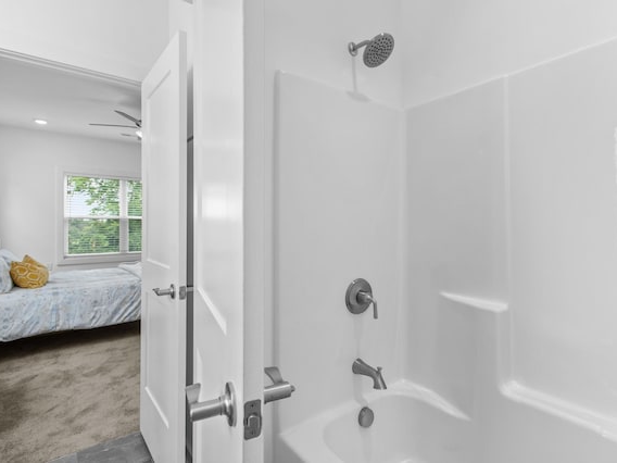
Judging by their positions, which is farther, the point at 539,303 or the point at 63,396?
the point at 63,396

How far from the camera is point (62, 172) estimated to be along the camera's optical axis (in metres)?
4.99

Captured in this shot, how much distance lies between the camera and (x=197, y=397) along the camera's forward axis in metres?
0.67

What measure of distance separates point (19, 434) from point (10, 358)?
5.11ft

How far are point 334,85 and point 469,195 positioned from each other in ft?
2.37

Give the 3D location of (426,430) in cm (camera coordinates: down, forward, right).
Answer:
(84, 136, 50)

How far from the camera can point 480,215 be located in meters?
1.28

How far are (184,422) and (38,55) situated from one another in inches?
72.9

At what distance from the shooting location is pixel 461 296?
1328mm

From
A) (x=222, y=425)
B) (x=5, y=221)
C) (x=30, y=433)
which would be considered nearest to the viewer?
(x=222, y=425)

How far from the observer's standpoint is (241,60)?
1.40 feet

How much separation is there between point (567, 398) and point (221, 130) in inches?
51.6

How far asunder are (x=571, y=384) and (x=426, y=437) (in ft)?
1.99

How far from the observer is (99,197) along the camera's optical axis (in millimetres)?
5313

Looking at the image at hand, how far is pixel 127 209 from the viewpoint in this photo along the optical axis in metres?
5.53

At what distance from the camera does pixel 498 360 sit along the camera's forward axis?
1186 millimetres

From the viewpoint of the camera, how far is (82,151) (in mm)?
5145

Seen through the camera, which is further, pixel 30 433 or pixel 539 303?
pixel 30 433

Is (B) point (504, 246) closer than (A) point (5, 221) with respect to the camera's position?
Yes

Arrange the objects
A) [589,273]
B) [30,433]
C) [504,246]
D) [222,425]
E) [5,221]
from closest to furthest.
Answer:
[222,425] < [589,273] < [504,246] < [30,433] < [5,221]

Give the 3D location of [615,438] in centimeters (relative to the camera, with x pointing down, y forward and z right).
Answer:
(59, 91, 88)

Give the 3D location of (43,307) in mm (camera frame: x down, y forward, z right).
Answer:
(715, 3174, -2502)

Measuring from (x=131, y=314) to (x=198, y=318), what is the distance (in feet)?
10.5
